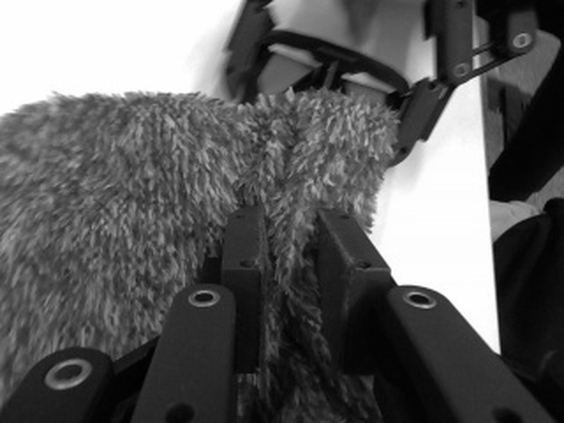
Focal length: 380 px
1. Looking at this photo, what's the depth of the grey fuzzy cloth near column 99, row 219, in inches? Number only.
4.4
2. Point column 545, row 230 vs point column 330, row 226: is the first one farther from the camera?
Yes
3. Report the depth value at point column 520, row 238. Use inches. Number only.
11.8
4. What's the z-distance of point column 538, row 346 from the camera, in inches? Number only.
8.8
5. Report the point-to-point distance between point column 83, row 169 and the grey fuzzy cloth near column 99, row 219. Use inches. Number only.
0.9
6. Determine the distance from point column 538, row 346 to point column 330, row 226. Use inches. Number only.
7.8
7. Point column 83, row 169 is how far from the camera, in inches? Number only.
4.9
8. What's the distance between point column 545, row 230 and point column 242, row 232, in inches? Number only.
11.5
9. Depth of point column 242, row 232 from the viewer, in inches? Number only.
3.6
